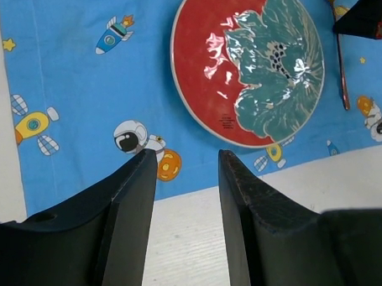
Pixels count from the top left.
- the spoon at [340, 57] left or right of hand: right
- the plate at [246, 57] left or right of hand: right
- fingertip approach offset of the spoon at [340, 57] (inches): 11.3
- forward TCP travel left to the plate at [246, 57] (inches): 9.3
